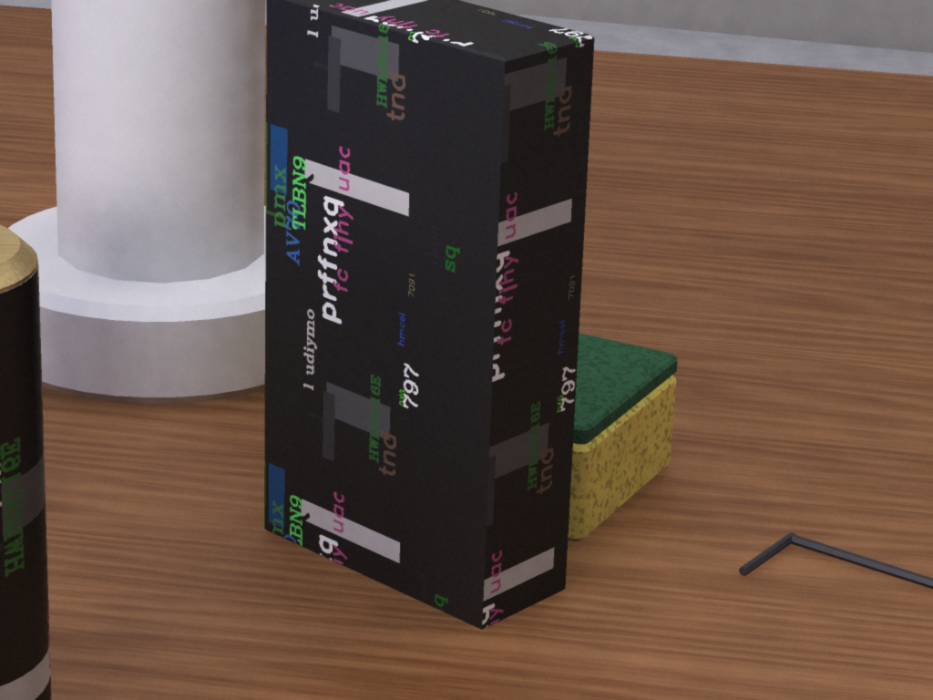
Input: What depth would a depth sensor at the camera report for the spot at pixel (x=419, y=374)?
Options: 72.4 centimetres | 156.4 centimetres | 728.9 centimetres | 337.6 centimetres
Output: 72.4 centimetres
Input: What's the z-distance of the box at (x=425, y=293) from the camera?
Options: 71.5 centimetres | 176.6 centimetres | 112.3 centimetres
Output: 71.5 centimetres
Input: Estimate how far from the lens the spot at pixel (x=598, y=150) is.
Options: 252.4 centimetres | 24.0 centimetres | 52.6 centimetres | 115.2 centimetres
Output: 115.2 centimetres
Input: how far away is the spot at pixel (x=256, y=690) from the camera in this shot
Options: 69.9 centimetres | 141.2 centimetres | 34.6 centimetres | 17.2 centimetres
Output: 69.9 centimetres
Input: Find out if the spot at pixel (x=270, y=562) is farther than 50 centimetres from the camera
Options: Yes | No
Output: Yes
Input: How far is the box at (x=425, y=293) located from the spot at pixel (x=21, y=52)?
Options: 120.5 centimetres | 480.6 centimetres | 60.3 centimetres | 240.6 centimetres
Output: 60.3 centimetres
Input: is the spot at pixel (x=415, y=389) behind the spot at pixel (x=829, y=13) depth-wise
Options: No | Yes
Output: No
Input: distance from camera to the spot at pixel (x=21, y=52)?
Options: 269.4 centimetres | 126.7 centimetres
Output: 126.7 centimetres
